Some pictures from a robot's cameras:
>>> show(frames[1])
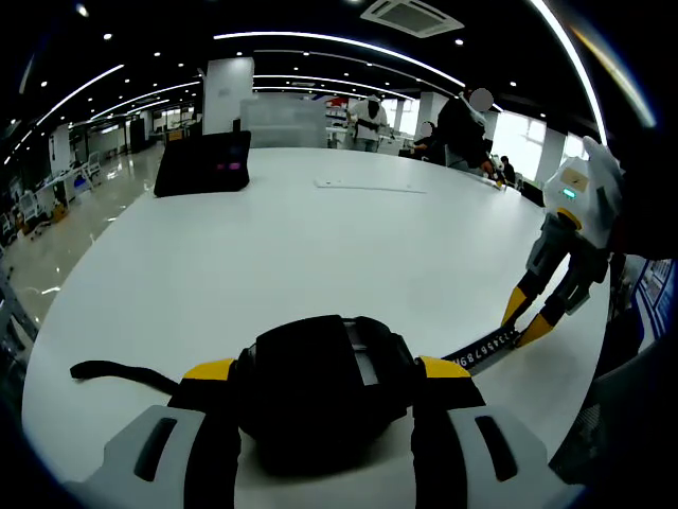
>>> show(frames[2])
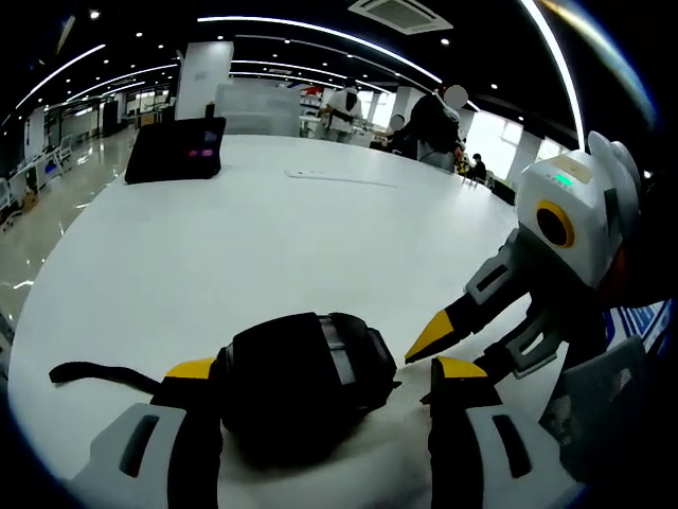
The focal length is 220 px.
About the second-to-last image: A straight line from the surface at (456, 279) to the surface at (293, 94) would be 695.4cm long.
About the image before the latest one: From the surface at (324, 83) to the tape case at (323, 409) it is 727.6cm.
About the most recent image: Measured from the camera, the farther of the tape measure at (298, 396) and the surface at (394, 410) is the surface at (394, 410).
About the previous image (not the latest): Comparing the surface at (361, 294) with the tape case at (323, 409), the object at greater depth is the surface at (361, 294).
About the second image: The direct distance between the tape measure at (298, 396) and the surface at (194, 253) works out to 22.0cm.
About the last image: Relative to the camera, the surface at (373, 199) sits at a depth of 46.9cm.
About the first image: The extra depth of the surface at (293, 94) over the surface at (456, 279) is 492.7cm.
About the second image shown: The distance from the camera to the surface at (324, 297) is 21.7cm.
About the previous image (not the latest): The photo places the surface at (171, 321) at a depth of 16.0cm.
